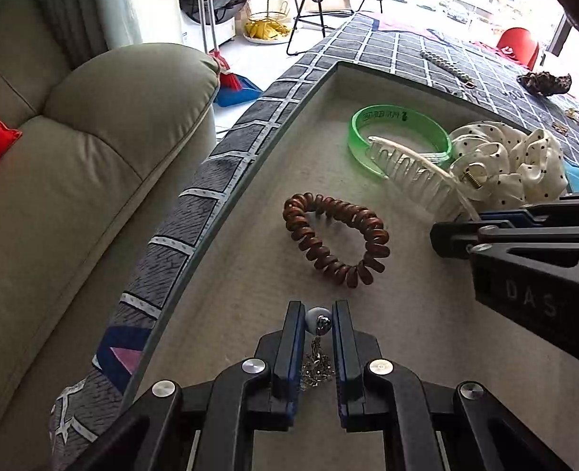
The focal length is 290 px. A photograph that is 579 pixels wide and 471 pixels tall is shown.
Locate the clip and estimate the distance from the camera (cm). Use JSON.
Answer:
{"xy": [416, 176], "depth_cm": 14.8}

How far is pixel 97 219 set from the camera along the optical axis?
1.097ft

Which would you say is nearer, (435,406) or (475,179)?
(435,406)

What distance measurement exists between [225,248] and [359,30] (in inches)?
16.64

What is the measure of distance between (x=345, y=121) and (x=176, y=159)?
309 millimetres

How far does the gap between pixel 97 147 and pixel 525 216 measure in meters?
0.456

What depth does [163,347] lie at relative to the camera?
99mm

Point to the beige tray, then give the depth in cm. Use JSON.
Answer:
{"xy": [240, 290], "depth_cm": 13.6}

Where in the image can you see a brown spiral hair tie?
[337,237]

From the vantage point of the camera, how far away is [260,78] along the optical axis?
4.326 ft

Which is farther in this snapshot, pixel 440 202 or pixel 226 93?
pixel 226 93

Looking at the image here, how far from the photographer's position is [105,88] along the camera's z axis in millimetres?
378

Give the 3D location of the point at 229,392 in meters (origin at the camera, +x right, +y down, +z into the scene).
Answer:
(-0.017, 0.041, 0.069)

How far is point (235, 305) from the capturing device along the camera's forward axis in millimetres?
132

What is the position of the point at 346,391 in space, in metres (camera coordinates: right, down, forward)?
(0.015, 0.043, 0.072)

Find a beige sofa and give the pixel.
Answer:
(45, 185)

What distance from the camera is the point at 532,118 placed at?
258 millimetres

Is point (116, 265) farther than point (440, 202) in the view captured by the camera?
Yes

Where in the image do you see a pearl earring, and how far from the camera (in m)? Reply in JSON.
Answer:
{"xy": [318, 321], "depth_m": 0.118}

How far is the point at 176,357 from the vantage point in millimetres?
107

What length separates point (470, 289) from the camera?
13.5 cm

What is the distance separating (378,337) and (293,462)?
69 millimetres
